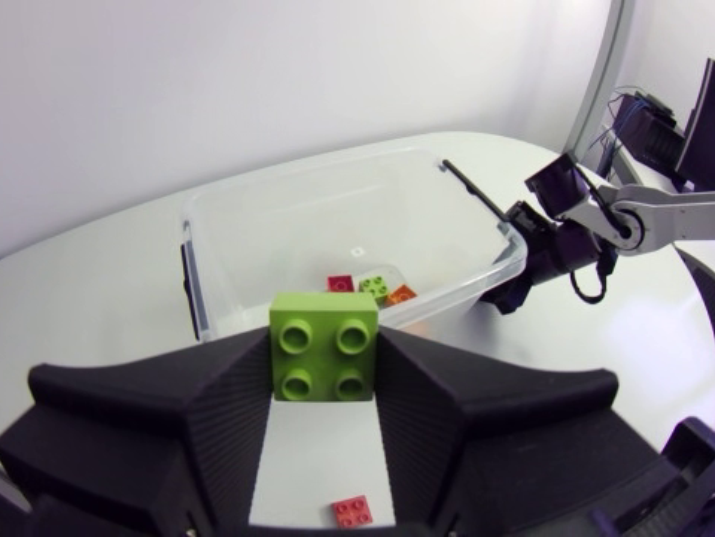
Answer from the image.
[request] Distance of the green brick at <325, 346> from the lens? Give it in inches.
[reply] Approx. 3.8 in.
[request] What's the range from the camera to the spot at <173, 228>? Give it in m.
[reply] Approx. 0.492 m.
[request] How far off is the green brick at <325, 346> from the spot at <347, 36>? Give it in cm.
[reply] Approx. 59.9 cm.
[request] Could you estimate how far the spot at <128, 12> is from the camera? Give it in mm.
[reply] Approx. 287 mm.
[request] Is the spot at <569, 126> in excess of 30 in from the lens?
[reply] Yes.
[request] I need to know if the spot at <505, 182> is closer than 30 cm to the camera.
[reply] No.
